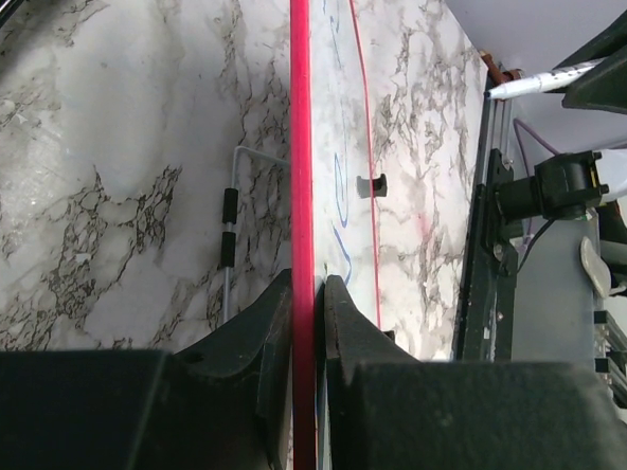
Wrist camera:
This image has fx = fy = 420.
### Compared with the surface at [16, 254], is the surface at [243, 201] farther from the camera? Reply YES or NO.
YES

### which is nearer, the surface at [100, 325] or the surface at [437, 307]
surface at [100, 325]

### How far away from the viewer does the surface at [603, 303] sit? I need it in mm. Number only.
931

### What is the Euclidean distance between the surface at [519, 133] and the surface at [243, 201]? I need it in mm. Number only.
675

